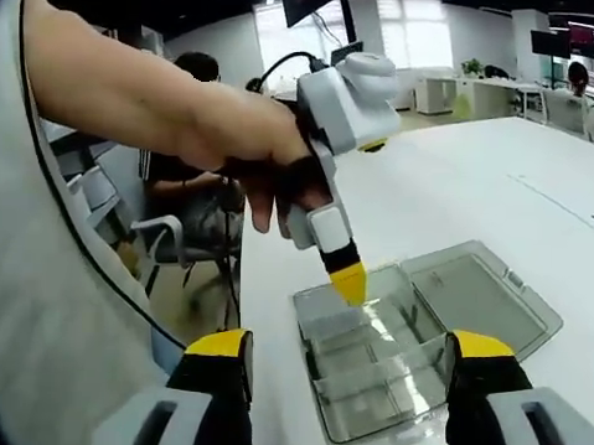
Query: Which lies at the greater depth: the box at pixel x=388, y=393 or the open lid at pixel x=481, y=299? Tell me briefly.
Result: Farther: the open lid
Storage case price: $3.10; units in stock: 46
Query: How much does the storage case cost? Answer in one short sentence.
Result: The storage case costs $3.10.
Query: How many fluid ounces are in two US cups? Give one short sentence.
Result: Two US cups hold 16 US fluid ounces.
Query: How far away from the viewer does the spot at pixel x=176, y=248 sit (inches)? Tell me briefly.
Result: Depth: 35.8 inches.
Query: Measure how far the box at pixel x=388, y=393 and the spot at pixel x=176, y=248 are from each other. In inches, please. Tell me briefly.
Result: That's roughly 35.4 inches.
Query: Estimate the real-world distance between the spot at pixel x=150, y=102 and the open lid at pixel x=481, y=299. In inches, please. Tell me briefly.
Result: Just about 13.7 inches.
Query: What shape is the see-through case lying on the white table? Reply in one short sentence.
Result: The case is rectangular.
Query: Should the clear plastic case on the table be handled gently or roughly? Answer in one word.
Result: Gently
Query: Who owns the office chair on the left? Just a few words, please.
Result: Can't tell from the photo
